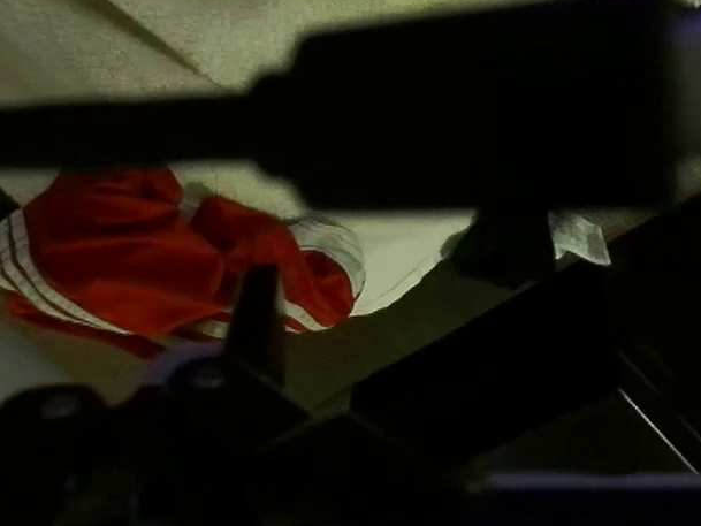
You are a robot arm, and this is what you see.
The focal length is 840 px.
Depth order question: does the spot at <60, 62> come after the spot at <326, 236> going away from the camera? Return JSON. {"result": false}
What's the spatial distance between the spot at <13, 381> and the spot at <326, 236>? (Unit: m) Return JSON. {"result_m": 0.497}
Is the spot at <13, 381> further back in the scene than the spot at <228, 177>? Return JSON. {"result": true}
Less than 1 m from the camera: is that where the spot at <338, 294> is? Return JSON. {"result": true}
What is the distance between the camera and the spot at <332, 7>? (Unit: m) Return JSON. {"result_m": 0.532}
What's the straight distance from the spot at <338, 294> over to the spot at <60, 62>? (Unit: m) Return JSON. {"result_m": 0.253}
